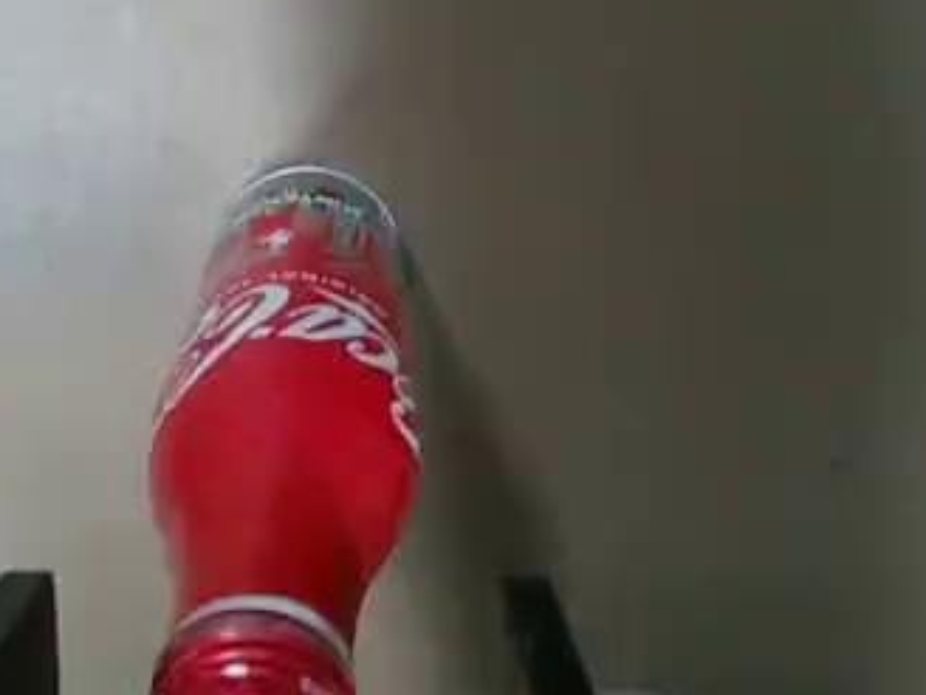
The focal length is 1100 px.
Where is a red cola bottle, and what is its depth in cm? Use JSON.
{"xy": [286, 447], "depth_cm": 18.8}
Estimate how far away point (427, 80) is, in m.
0.292
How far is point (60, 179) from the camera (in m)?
0.305
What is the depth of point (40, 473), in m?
0.341
